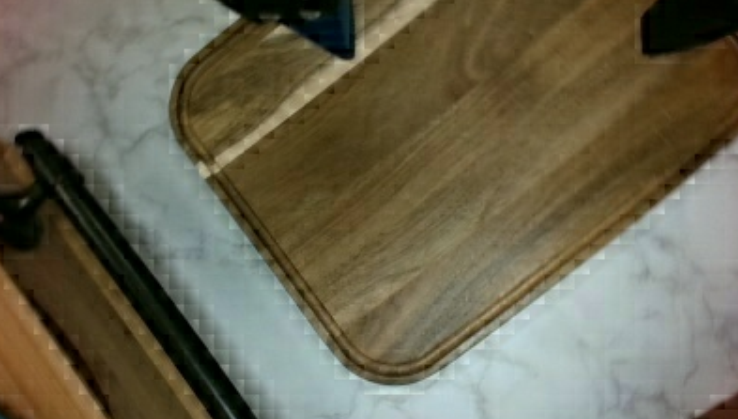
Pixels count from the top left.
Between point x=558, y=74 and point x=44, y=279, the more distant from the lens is point x=558, y=74.
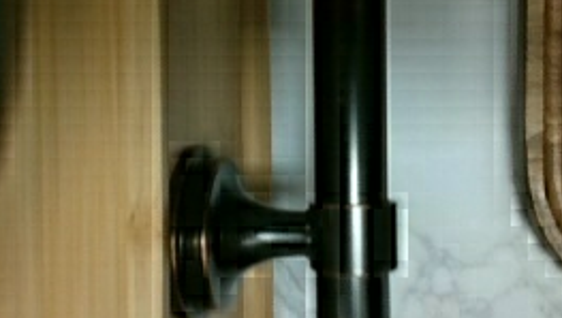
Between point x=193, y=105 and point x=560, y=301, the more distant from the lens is point x=560, y=301.
